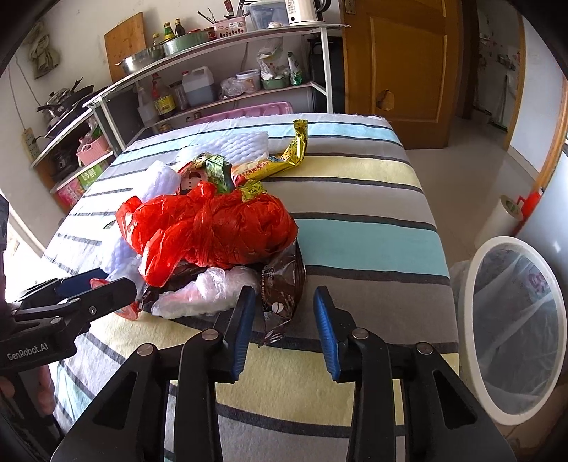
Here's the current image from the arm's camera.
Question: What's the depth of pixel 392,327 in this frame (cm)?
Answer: about 11.5 centimetres

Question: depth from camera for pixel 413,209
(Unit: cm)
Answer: about 17.1 centimetres

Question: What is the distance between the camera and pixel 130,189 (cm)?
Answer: about 26.9 centimetres

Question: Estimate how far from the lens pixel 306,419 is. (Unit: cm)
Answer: about 8.9 centimetres

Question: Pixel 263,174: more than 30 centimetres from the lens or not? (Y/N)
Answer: N

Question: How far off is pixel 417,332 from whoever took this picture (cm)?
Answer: about 10.9 centimetres

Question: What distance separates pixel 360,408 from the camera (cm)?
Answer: about 4.2 centimetres

